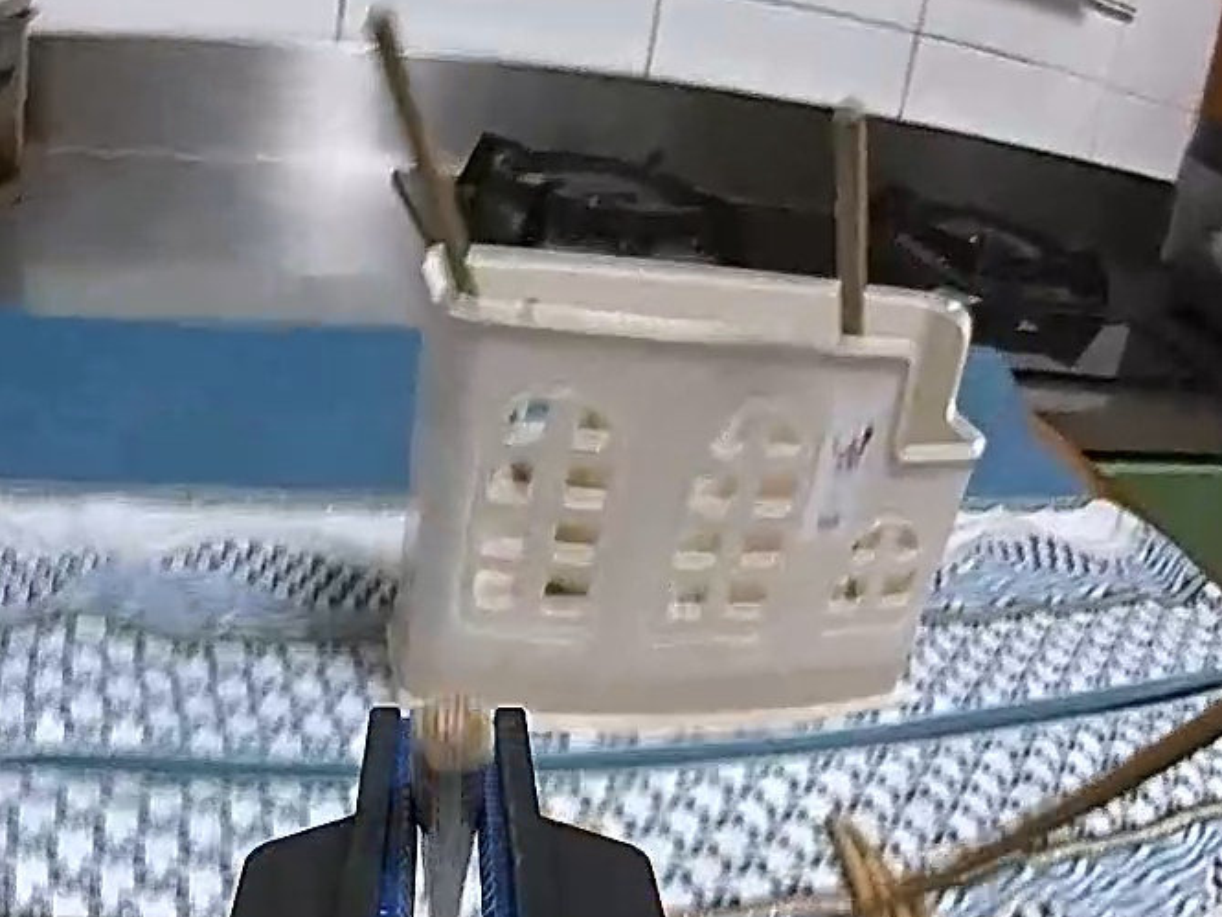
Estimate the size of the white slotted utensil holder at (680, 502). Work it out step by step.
True size ≈ 15.8 cm
Edges: (673, 724), (710, 266)
Size in pixels = sqrt((710 - 673)^2 + (724 - 266)^2) = 459 px
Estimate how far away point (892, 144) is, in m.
1.206
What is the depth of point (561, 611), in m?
0.356
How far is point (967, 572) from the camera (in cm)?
50.0
